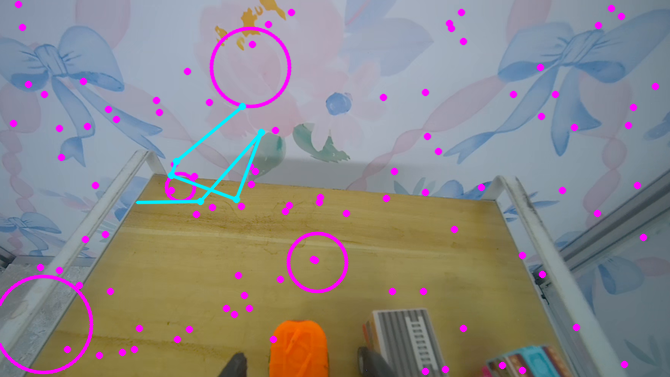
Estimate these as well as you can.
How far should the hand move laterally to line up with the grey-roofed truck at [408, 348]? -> right: 4.5 centimeters
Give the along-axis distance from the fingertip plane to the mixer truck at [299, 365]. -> about 0.8 centimeters
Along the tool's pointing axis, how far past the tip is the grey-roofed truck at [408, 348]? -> about 1.2 centimeters
